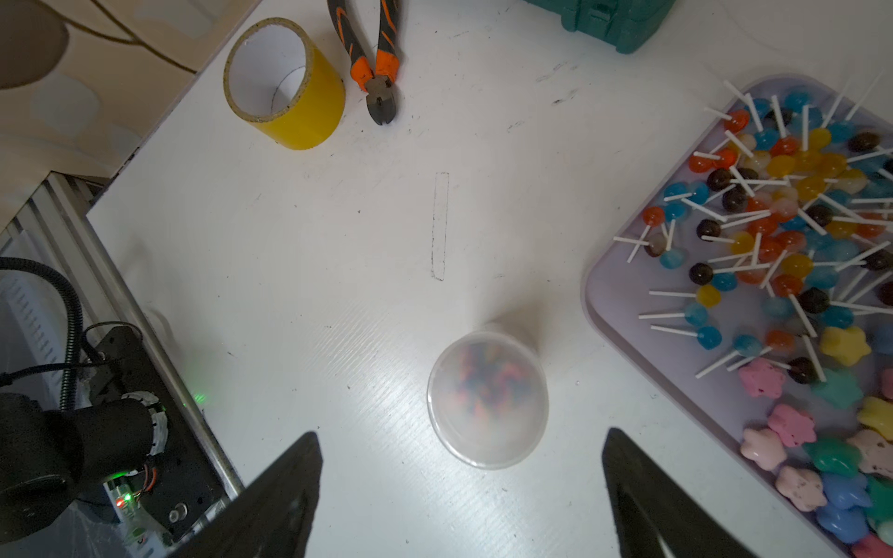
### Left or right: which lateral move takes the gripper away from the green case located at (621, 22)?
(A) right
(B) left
B

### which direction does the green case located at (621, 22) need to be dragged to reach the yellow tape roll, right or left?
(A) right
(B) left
B

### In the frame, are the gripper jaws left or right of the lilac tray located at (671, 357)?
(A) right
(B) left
B

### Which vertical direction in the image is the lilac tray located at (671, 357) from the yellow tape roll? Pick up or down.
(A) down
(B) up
A

